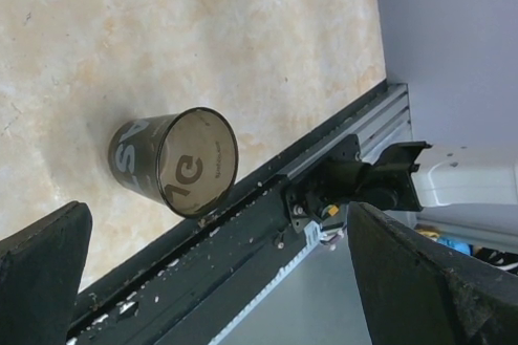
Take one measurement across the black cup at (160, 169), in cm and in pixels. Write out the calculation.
Actual span ≈ 10.7 cm
Opposite edges: (115, 178), (237, 154)
Span in the image = sqrt((237 - 115)^2 + (178 - 154)^2) = 124 px
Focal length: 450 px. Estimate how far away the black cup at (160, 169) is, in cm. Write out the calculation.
Distance = focal length * actual span / span in the image = 450 * 10.7 / 124 = 38.8 cm
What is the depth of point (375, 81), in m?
0.768
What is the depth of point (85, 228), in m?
0.142
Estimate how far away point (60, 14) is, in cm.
36.6
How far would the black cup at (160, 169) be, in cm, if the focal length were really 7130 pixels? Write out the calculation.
Distance = focal length * actual span / span in the image = 7130 * 10.7 / 124 = 615.2 cm
